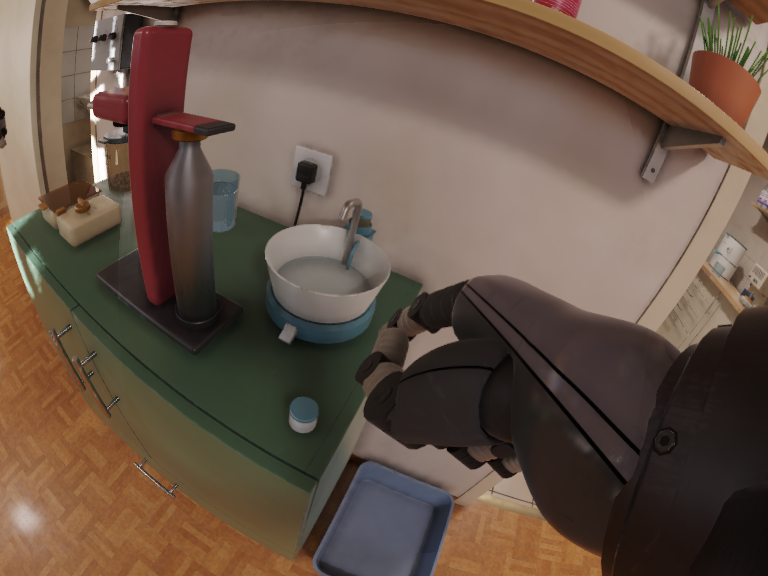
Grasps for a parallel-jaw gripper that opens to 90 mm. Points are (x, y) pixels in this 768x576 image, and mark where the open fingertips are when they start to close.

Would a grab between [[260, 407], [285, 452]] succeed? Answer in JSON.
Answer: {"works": false, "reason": "misses"}

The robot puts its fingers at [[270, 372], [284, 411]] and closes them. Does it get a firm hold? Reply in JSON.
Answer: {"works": false, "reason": "finger_hits_object"}

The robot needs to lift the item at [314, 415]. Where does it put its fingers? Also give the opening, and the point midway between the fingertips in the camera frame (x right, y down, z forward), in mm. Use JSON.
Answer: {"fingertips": [[280, 415], [325, 423]], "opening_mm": 53, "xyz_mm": [-92, 151, 360]}

